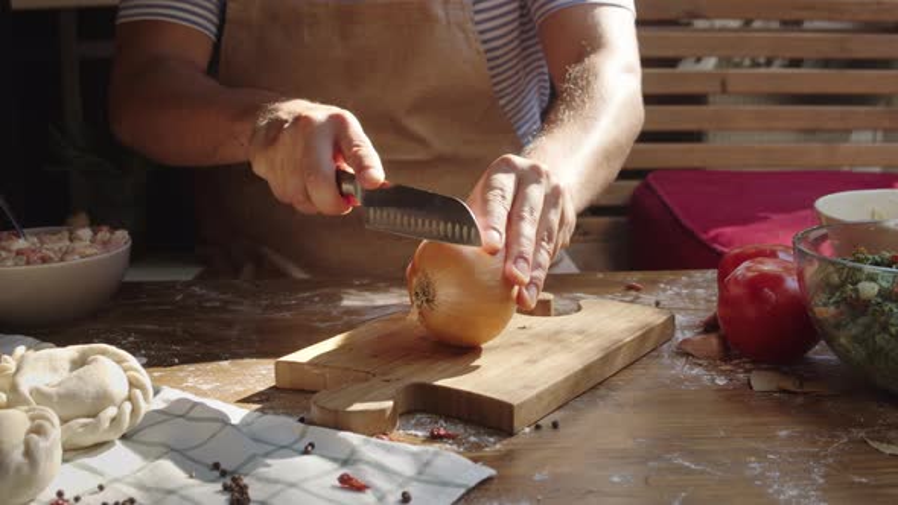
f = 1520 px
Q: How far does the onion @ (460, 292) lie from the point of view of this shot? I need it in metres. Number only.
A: 1.31
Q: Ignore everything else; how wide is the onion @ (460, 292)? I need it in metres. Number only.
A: 0.10
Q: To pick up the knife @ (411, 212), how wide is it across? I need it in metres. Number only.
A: 0.04
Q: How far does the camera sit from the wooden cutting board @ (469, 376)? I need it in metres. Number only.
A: 1.26
